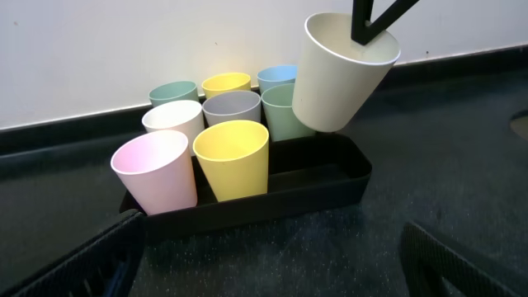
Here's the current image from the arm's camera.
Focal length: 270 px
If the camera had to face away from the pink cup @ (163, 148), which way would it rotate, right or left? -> right
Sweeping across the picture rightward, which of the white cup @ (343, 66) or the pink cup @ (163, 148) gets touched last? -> the white cup
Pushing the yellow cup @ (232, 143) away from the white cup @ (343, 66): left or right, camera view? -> left
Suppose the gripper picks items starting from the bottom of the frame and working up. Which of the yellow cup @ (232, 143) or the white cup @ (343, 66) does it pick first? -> the yellow cup
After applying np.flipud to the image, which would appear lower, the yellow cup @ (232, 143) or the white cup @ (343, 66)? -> the white cup
